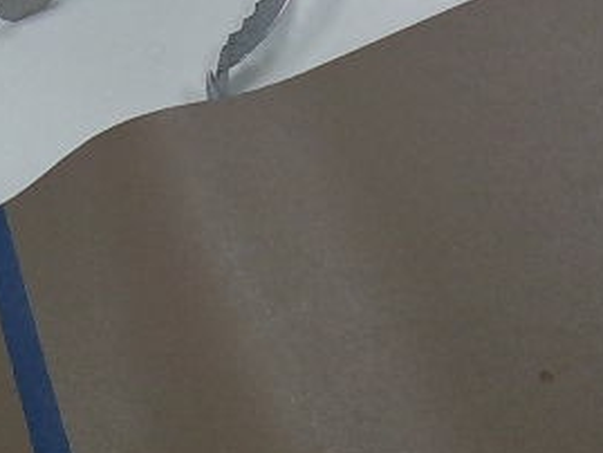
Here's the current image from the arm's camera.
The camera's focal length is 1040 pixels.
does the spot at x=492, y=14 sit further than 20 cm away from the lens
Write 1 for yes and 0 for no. 1
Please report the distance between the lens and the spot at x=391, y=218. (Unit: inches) 11.3 in.
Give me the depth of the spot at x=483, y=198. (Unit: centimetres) 28.6 cm.
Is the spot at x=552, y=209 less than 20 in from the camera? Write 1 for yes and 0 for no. 1
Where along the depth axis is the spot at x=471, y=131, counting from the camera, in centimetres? 29.8 cm.
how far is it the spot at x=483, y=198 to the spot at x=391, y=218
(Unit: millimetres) 24 mm.
